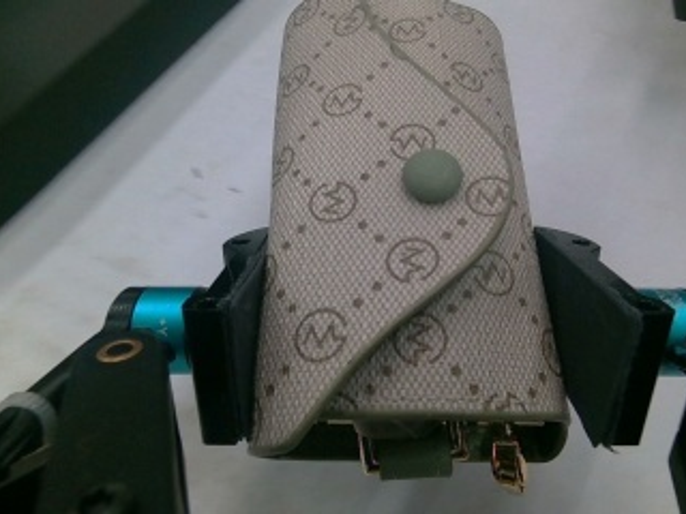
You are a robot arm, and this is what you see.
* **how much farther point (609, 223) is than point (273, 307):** 0.07 meters
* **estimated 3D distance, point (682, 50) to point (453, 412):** 0.20 meters
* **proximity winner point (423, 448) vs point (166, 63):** Point (423, 448)
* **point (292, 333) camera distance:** 0.08 meters
